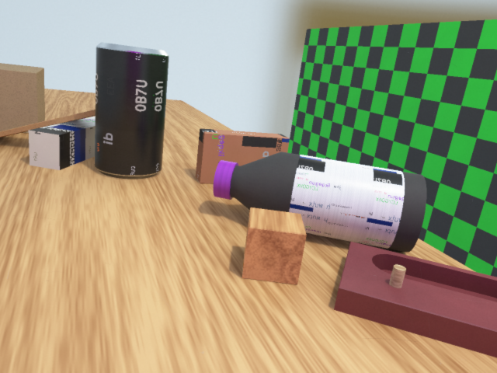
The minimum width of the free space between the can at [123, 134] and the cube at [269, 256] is 167 mm.
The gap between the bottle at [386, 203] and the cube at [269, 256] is 27 mm.
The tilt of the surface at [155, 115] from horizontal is 90 degrees.
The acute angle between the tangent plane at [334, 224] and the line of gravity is 21 degrees.
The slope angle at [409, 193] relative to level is 46 degrees.
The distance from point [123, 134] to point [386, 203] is 239 mm.
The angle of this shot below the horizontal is 17 degrees.
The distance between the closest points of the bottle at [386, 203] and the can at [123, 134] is 92 mm.
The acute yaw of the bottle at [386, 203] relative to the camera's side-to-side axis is 11 degrees.
